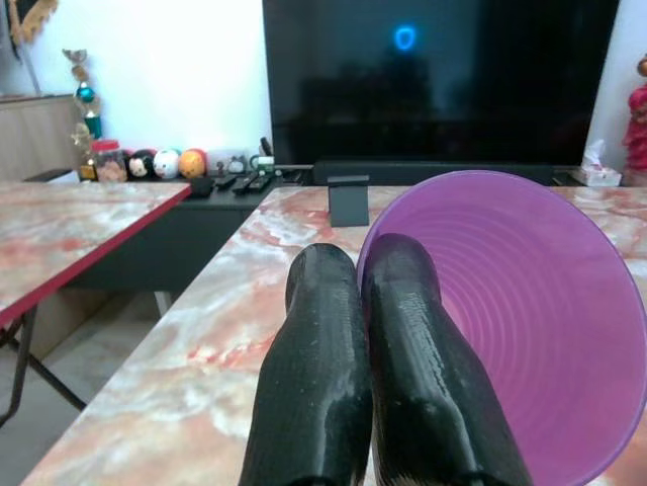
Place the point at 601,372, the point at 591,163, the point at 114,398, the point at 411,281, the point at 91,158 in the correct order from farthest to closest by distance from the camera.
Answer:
the point at 91,158, the point at 591,163, the point at 114,398, the point at 601,372, the point at 411,281

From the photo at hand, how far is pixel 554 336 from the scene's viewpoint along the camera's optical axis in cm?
11.9

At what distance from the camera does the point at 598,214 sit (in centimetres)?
70.1

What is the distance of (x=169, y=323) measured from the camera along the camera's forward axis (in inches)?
17.73

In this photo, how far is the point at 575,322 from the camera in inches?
4.45

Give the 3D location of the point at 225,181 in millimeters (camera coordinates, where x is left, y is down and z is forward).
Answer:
(375, -228, 1515)

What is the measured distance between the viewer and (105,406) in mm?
343

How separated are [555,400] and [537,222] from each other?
48 mm

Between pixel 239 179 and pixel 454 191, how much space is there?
4.863 ft

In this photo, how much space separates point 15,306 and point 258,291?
305 millimetres

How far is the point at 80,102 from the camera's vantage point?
160.0cm

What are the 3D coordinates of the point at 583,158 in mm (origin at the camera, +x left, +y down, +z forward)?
(-869, -289, 1383)

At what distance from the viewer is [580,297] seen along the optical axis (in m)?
0.11

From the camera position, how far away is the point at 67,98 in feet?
5.19

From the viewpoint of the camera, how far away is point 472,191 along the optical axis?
0.379 feet

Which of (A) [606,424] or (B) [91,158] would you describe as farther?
(B) [91,158]

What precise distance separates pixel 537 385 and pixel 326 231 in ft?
1.84

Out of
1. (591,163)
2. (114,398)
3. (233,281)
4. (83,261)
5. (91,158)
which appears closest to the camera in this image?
(114,398)

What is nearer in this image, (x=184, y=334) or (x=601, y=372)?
(x=601, y=372)

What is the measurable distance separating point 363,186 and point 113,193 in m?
0.60

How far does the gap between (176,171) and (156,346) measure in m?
1.33

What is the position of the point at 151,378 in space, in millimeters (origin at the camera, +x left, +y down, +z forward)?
(160, 122, 372)
